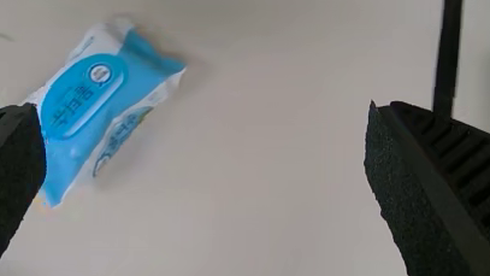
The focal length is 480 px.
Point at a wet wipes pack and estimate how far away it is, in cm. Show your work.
Location: (111, 81)
Opposite edges: (53, 77), (123, 141)
Apparent span = √((123 - 53)² + (141 - 77)²) = 95 px
True span ≈ 7.8 cm
Distance from the camera = focal length × true span / apparent span = 480 × 7.8 / 95 = 39.4 cm
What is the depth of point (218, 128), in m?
0.41
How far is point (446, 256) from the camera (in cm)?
7.3
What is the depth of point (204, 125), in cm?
41.4
